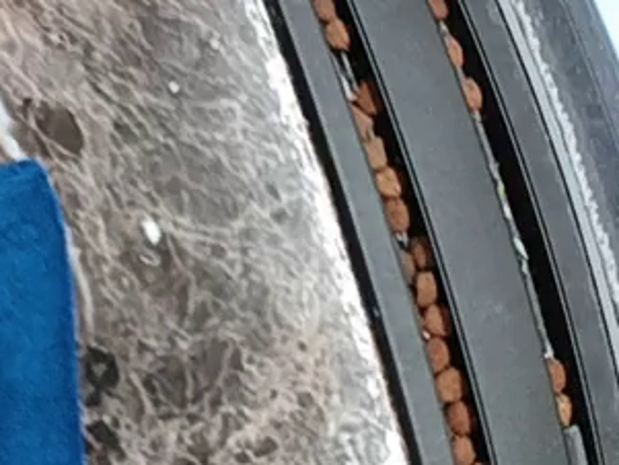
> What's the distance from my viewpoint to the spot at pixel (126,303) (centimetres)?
It's about 15.0 cm away.
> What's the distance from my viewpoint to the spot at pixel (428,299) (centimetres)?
It's about 16.6 cm away.
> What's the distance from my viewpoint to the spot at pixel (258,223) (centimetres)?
It's about 15.8 cm away.
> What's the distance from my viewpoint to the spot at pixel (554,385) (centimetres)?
It's about 16.8 cm away.
